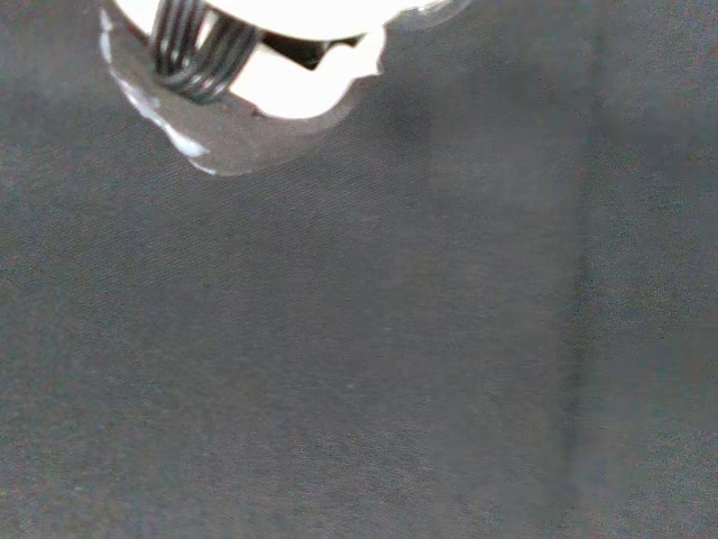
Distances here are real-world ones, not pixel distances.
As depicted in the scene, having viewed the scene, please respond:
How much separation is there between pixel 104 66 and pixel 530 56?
0.400ft

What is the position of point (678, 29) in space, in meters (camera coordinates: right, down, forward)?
(0.099, -0.076, 0.218)

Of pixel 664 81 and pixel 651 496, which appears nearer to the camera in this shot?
pixel 651 496

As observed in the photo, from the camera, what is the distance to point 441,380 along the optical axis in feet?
0.61

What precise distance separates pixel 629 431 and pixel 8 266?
17.0 cm

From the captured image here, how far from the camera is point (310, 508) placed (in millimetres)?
174

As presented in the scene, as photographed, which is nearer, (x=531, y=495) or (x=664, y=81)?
(x=531, y=495)

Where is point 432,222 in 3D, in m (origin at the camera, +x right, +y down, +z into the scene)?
(0.020, -0.013, 0.193)

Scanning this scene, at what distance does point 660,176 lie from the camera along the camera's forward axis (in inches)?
8.17

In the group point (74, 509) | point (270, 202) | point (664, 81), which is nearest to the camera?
point (74, 509)

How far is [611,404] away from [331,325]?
0.268 ft

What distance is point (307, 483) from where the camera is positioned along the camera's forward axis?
17.5cm

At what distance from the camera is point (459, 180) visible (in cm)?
19.7

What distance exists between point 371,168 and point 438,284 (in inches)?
1.48

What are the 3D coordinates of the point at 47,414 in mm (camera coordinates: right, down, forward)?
(-77, 35, 168)

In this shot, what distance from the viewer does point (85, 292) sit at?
0.17 m

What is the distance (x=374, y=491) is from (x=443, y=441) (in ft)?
0.07

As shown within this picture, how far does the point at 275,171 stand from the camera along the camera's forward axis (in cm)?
18.8

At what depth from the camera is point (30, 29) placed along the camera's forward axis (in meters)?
0.18

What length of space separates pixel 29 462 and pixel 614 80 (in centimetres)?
19.3

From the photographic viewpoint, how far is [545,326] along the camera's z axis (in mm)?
193

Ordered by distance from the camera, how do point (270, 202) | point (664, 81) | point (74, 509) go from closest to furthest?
point (74, 509)
point (270, 202)
point (664, 81)
